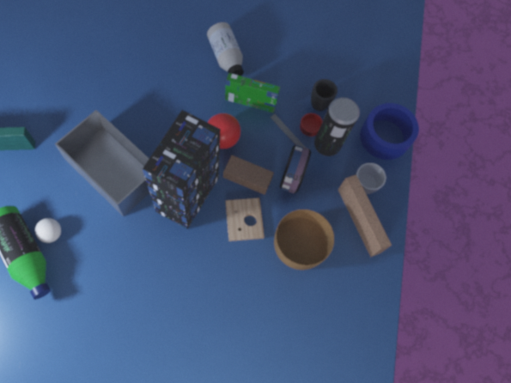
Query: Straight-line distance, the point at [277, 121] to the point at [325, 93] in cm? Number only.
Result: 11.2
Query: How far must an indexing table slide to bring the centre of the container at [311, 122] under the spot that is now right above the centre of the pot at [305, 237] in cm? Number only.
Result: 24.1
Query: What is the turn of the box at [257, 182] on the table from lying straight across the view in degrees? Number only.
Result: 22
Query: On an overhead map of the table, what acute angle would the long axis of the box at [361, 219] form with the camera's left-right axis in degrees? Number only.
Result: 68
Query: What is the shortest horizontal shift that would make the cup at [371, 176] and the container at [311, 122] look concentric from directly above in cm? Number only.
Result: 15.5
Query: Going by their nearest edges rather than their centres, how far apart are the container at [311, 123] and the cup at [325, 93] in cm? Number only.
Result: 1.5
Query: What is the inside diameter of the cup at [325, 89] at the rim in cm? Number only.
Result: 3.8
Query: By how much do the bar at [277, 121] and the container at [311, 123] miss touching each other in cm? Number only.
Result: 1.7
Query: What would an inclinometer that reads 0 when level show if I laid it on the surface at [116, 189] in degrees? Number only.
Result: 0
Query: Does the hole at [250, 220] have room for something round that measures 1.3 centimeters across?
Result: Yes.
